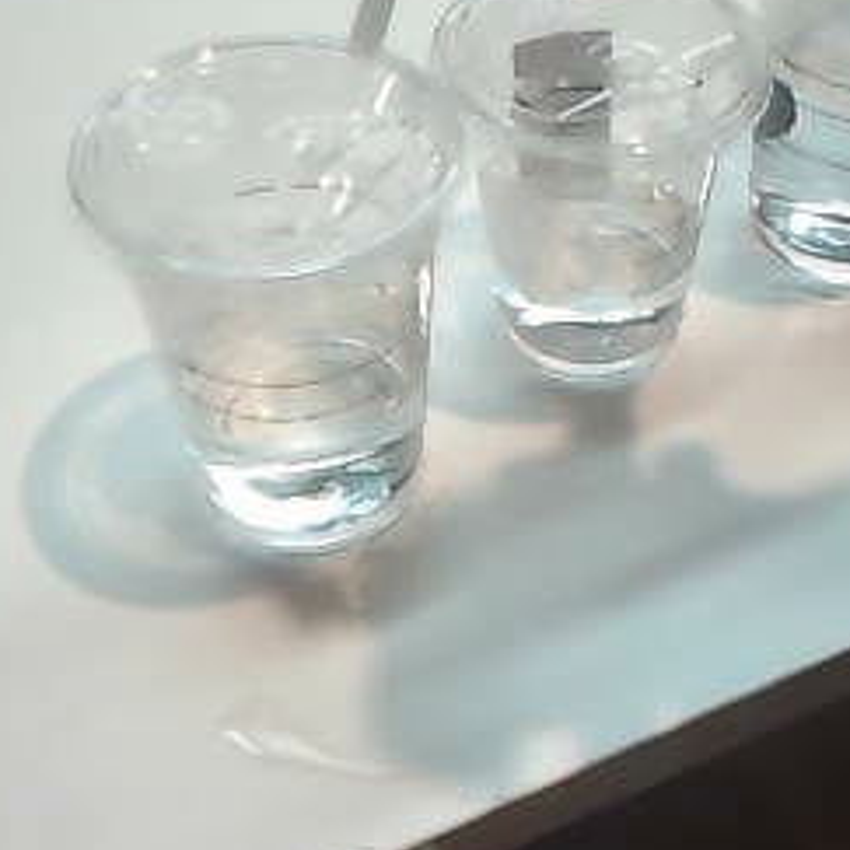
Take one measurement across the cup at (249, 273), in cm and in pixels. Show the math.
Actual span: about 13.3 cm
Edges: (218, 511), (280, 39)
Span in pixels = sqrt((280 - 218)^2 + (511 - 39)^2) = 476 px
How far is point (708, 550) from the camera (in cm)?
45.3
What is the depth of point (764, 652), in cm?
42.9
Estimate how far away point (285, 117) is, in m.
0.396
